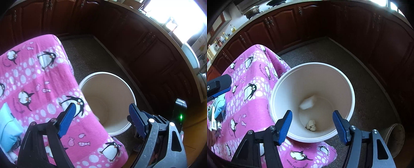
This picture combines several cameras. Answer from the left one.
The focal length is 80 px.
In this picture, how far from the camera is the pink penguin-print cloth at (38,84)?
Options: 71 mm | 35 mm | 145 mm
145 mm
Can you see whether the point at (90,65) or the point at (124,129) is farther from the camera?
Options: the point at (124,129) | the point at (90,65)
the point at (90,65)
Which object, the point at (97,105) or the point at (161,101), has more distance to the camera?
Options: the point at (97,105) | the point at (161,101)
the point at (161,101)
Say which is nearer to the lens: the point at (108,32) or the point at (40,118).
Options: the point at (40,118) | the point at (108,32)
the point at (40,118)
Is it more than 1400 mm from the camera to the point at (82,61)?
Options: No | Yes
No
